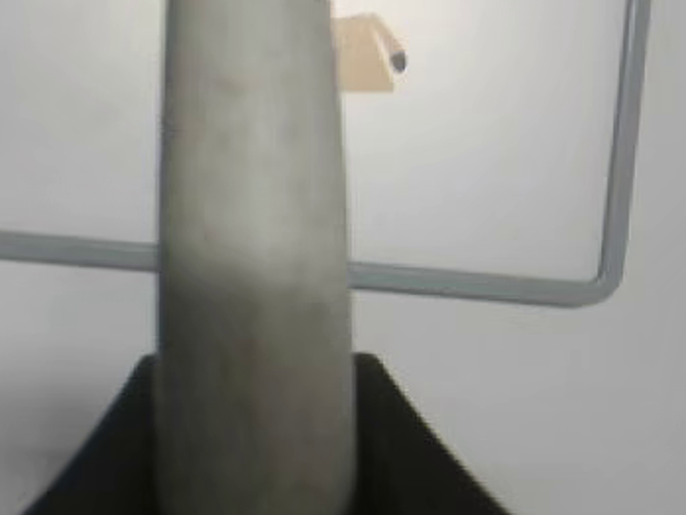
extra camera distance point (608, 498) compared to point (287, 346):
24 centimetres
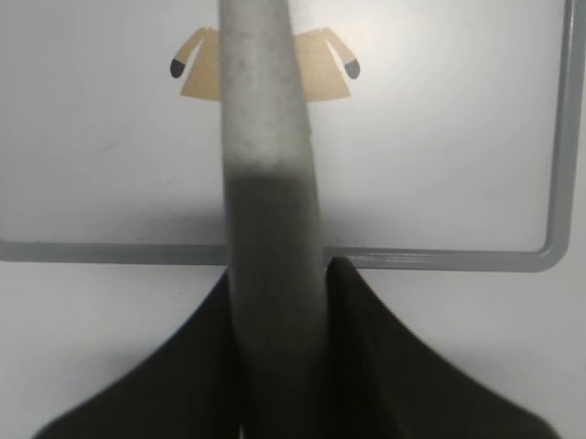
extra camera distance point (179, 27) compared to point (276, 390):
7 centimetres
